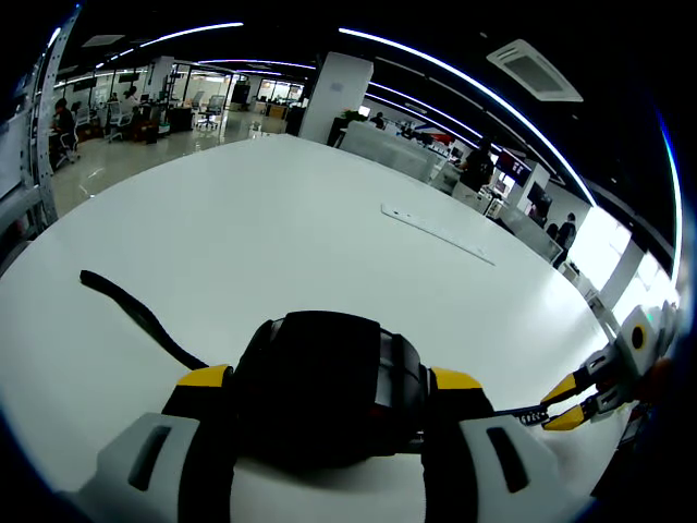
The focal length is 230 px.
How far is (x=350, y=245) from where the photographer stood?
29.1 centimetres

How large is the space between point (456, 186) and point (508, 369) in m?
3.071

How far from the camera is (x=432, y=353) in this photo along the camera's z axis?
189 mm

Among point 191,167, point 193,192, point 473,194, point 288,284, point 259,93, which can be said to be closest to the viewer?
point 288,284

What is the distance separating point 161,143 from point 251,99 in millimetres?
3204

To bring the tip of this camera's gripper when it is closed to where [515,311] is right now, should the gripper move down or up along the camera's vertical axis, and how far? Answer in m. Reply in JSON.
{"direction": "down", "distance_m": 0.023}

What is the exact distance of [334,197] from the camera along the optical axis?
1.332ft

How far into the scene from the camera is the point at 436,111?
463.1 cm

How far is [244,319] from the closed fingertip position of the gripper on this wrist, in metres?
0.087

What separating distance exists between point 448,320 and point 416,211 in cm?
33.9

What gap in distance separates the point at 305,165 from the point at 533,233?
6.520 ft

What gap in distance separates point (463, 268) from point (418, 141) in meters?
5.980

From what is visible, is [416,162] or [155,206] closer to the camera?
[155,206]

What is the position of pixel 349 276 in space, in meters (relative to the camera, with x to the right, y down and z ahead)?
(0.011, 0.012, 0.241)

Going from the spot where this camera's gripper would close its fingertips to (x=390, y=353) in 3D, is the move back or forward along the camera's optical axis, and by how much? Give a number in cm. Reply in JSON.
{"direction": "back", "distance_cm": 3.9}

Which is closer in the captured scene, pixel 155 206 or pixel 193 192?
pixel 155 206

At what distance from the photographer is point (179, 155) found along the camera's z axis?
2.271 meters

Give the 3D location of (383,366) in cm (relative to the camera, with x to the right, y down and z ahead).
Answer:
(1.5, 3.5, 7.2)

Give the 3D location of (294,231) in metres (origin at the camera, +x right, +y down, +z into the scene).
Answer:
(-0.053, -0.040, 0.275)

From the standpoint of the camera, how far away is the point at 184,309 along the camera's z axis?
5.64 inches

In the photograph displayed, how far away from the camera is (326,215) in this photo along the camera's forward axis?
336 mm

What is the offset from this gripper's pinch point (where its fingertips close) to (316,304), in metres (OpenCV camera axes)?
(-0.022, -0.024, 0.079)

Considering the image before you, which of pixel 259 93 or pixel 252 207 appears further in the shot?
pixel 259 93

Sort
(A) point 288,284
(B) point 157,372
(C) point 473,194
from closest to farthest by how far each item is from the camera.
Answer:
(B) point 157,372 → (A) point 288,284 → (C) point 473,194

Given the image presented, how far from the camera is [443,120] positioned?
15.552 ft

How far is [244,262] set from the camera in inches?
8.10

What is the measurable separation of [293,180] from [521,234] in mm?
2038
